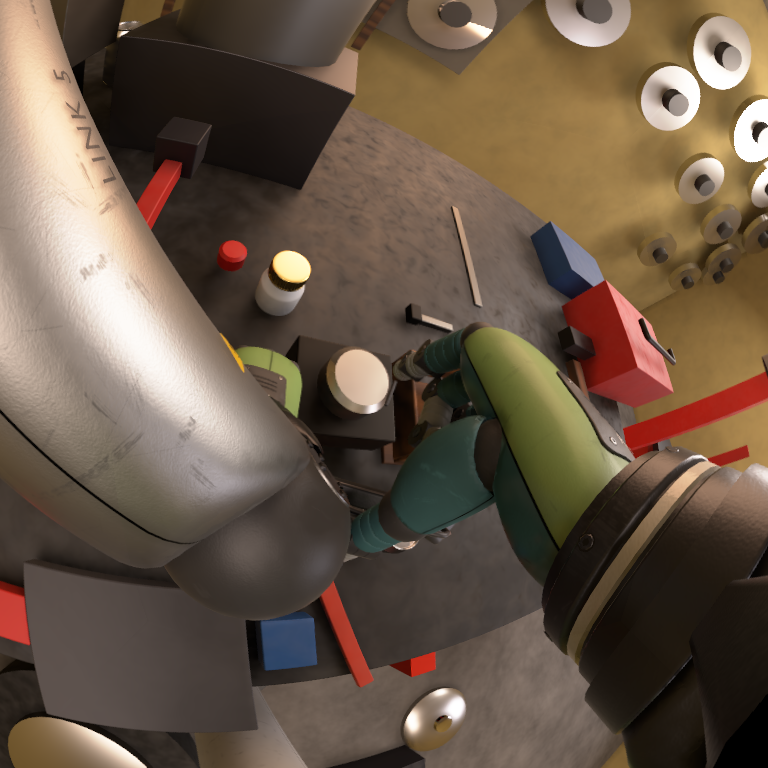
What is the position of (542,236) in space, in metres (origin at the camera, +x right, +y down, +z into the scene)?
(0.487, -0.454, 0.937)

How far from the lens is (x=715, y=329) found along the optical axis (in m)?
2.48

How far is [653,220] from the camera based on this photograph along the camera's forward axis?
81.65 inches

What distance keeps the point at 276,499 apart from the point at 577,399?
90 millimetres

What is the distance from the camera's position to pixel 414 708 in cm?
101.7

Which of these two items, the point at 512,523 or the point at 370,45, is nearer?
the point at 512,523

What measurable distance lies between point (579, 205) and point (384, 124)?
2.02 m

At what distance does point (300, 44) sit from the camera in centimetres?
29.9

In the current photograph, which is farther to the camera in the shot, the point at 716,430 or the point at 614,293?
the point at 716,430

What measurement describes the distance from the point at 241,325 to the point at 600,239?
303.1 cm

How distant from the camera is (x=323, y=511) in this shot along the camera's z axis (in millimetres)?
98

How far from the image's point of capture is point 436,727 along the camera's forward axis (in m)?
0.97

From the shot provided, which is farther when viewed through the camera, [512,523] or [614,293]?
[614,293]

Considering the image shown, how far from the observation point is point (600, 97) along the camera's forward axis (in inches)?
49.43

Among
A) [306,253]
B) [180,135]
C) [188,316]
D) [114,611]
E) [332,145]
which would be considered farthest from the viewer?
[332,145]

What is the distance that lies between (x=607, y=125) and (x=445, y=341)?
242.0 centimetres

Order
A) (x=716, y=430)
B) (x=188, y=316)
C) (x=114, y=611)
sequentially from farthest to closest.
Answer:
1. (x=716, y=430)
2. (x=114, y=611)
3. (x=188, y=316)

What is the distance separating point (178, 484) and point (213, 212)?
0.50 meters

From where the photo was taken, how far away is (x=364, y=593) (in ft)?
1.16

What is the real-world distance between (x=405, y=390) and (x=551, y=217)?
8.304ft

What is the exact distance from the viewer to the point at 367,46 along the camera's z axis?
1.14 meters

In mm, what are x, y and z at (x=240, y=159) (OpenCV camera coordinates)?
(-229, -359, 447)

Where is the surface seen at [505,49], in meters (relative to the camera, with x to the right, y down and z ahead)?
(0.611, -1.681, 1.109)
